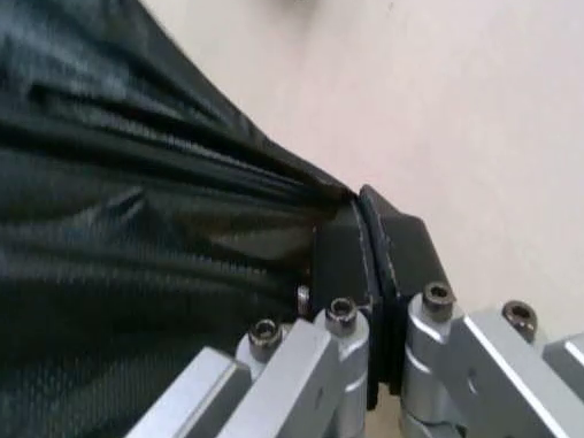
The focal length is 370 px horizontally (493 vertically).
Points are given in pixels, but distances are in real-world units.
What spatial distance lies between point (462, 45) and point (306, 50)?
0.614 feet

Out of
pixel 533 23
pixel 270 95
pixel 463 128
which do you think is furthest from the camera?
pixel 270 95

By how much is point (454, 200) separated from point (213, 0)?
37.5 cm

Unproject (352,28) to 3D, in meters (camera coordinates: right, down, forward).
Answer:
(0.068, -0.163, 0.418)

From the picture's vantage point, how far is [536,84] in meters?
0.346

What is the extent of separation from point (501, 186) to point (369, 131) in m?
0.161

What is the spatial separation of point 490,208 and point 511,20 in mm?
162

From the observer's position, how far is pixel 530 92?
1.154ft

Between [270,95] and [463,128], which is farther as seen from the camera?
[270,95]

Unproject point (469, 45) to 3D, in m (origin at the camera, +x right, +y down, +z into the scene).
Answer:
(0.179, -0.132, 0.362)

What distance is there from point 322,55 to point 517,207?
0.265 m

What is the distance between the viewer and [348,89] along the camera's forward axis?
0.455 meters

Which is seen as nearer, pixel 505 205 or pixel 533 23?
pixel 533 23

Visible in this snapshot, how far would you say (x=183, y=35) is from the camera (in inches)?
22.30

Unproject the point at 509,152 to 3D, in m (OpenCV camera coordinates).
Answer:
(0.235, -0.054, 0.386)

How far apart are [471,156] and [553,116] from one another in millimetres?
85

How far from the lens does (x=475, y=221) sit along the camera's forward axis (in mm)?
441

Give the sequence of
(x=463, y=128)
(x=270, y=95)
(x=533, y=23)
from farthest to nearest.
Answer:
(x=270, y=95) > (x=463, y=128) > (x=533, y=23)

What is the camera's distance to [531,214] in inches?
15.82

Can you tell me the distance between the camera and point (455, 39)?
366 mm

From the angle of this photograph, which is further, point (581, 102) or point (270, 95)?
point (270, 95)

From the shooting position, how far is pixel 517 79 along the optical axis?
1.156 feet

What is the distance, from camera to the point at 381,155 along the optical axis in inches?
18.53
